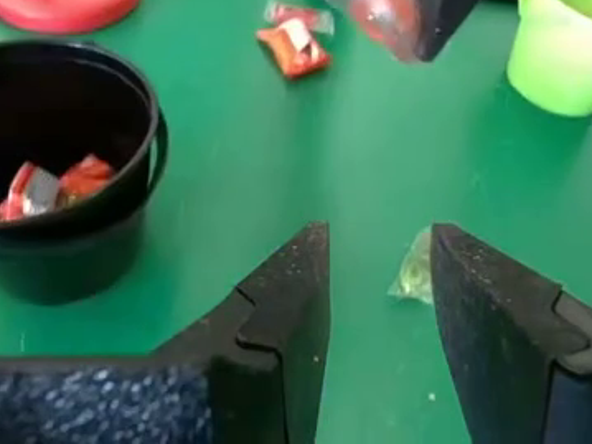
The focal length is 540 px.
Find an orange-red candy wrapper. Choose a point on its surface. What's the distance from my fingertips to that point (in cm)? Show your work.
Where the fingertips would meet: at (383, 245), depth ≈ 11.0 cm
Orange-red candy wrapper: at (299, 53), depth ≈ 53.1 cm
Forward = object depth - fingertip depth = 53.1 - 11.0 = 42.1 cm
Right of the fingertips ≈ -4.5 cm
Down from the fingertips ≈ -11.6 cm
Total distance = √(forward² + right² + down²) = √(42.1² + (-4.5)² + (-11.6)²) = 43.9 cm
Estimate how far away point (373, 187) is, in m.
0.449
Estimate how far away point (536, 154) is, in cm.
50.6
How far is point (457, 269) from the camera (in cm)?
8.7
